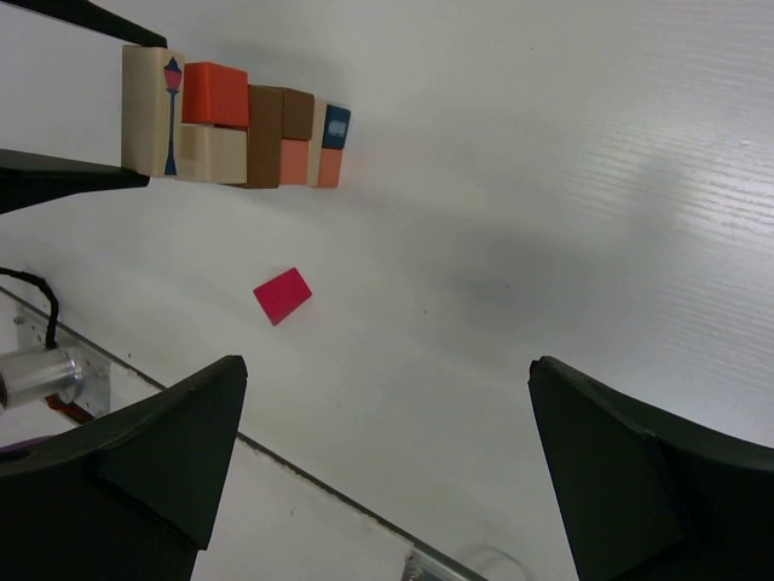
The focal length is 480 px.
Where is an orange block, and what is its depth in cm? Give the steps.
Pixel: (215, 87)
Edge pixels: (215, 63), (215, 124)
Span in pixels = 124 - 63 = 61 px
Real span ~ 3.0 cm
Depth = focal length * real span / span in pixels = 480 * 3.0 / 61 = 23.6 cm
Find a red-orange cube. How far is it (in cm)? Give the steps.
Pixel: (331, 157)
Edge pixels: (327, 187), (332, 149)
Span in pixels = sqrt((332 - 327)**2 + (187 - 149)**2) = 38 px
Real span ~ 2.8 cm
Depth = focal length * real span / span in pixels = 480 * 2.8 / 38 = 35.4 cm
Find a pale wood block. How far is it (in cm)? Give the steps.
Pixel: (151, 75)
Edge pixels: (152, 176), (153, 47)
Span in pixels = sqrt((153 - 152)**2 + (176 - 47)**2) = 129 px
Real span ~ 5.8 cm
Depth = focal length * real span / span in pixels = 480 * 5.8 / 129 = 21.6 cm
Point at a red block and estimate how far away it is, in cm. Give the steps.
Pixel: (281, 295)
Edge pixels: (263, 308), (304, 282)
Span in pixels = sqrt((304 - 263)**2 + (308 - 282)**2) = 49 px
Real span ~ 4.0 cm
Depth = focal length * real span / span in pixels = 480 * 4.0 / 49 = 39.2 cm
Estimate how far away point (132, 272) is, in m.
0.519
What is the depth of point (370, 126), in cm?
35.3
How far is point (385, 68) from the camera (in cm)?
33.9
